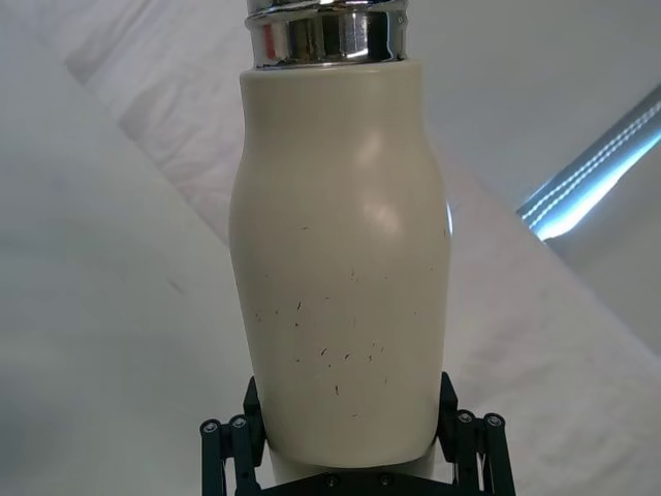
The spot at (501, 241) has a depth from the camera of 52.8 centimetres.
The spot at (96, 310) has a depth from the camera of 28.8 centimetres.
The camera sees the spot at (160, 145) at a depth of 60.9 centimetres.
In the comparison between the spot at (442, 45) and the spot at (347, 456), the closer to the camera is the spot at (347, 456).
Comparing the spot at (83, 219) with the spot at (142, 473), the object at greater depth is the spot at (83, 219).
